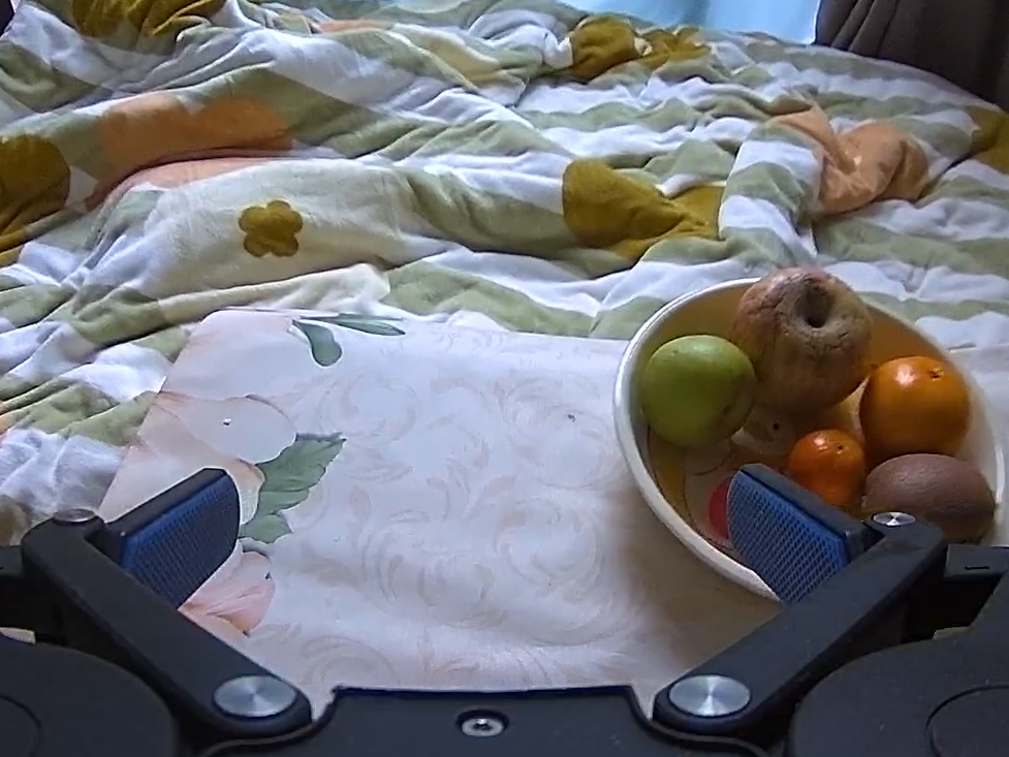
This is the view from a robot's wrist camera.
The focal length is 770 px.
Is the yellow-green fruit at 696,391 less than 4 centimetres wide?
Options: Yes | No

No

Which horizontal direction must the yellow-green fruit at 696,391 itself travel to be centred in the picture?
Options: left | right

left

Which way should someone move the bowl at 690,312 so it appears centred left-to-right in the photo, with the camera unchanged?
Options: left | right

left

